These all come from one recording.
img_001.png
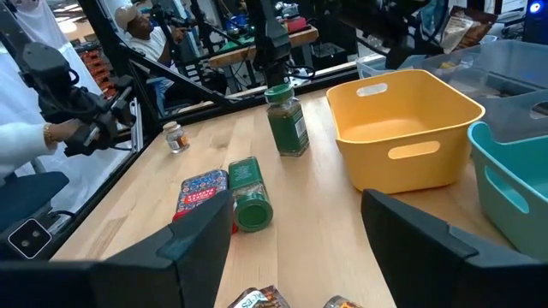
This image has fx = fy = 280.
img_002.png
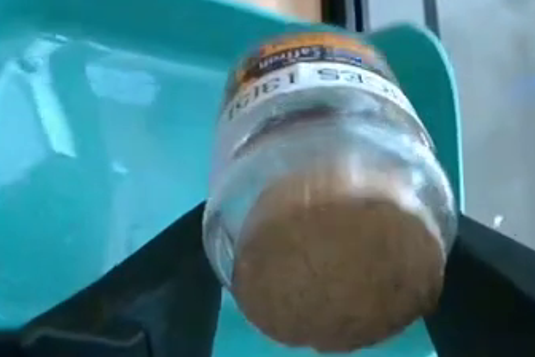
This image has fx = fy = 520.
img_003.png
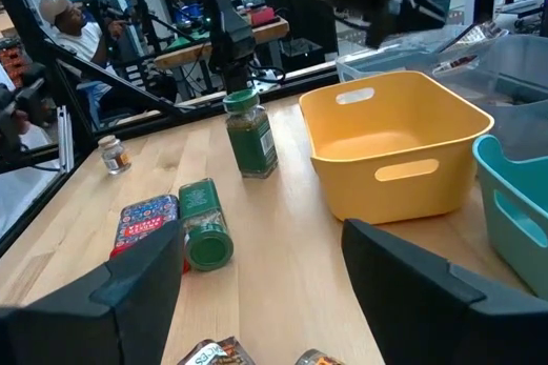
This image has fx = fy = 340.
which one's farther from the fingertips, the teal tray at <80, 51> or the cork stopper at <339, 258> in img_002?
the teal tray

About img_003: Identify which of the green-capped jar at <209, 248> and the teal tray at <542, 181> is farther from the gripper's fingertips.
the teal tray

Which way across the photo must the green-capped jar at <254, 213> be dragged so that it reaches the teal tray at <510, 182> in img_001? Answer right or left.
right

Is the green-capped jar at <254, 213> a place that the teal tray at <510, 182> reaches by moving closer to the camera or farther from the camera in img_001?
farther

